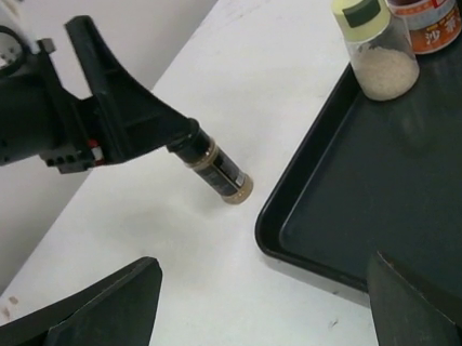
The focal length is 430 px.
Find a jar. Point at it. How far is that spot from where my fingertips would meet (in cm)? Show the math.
Where the fingertips would meet: pixel (262, 264), depth ~ 14.9 cm
Jar: pixel (381, 56), depth ~ 40.8 cm
Ahead = object depth - fingertip depth = 40.8 - 14.9 = 25.9 cm
Right of the fingertips ~ 10.6 cm
Down from the fingertips ~ -16.6 cm
Straight-line distance = sqrt(ahead**2 + right**2 + down**2) = sqrt(25.9**2 + 10.6**2 + (-16.6)**2) = 32.5 cm
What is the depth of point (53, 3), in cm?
69.6
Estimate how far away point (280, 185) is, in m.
0.425
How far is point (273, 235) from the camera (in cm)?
41.7
